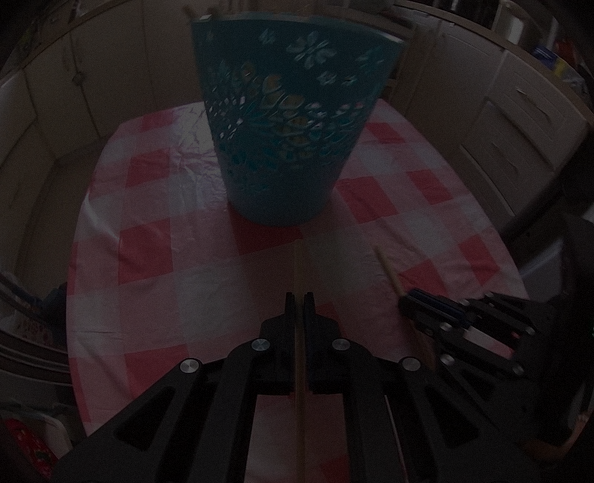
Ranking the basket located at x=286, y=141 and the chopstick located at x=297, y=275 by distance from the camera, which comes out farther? the chopstick
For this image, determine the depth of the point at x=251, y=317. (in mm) 152mm
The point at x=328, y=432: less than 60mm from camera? no
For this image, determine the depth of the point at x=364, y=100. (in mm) 100mm
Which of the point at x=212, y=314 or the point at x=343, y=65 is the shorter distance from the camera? the point at x=343, y=65
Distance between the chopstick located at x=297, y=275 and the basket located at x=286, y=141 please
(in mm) 95mm
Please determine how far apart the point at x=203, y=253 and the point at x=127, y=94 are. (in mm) 1097mm
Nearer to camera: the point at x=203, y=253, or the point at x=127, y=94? the point at x=203, y=253
